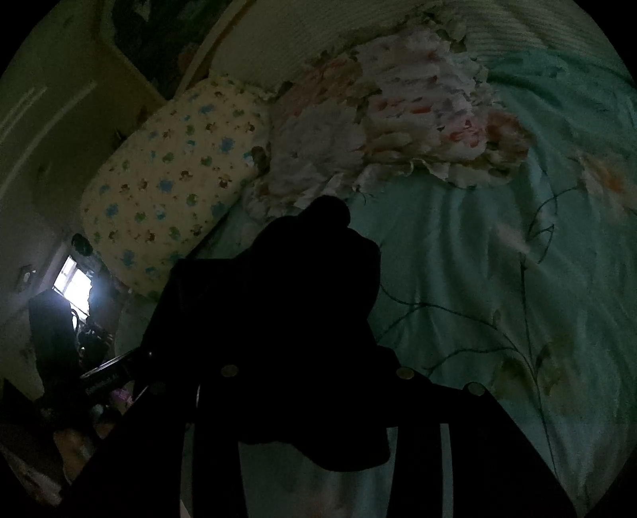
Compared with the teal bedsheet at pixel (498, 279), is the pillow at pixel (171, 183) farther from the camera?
yep
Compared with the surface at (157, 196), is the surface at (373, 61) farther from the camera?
nope
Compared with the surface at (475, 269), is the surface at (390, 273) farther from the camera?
yep
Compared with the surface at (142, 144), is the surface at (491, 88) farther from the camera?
nope
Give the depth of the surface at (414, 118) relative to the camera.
approximately 9.3in
